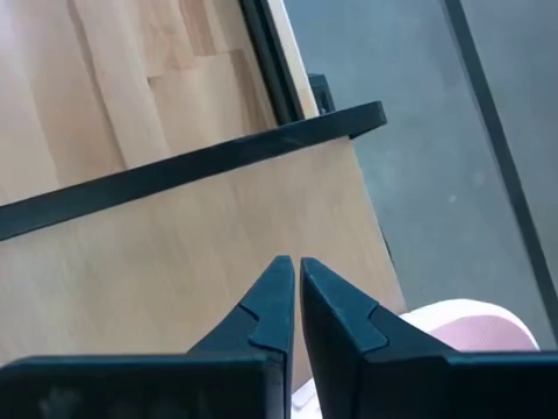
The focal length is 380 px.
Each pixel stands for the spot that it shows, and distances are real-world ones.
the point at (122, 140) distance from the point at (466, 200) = 1364 mm
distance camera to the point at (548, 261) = 1476 mm
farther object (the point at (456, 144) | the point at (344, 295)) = the point at (456, 144)
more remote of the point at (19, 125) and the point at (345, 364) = the point at (19, 125)
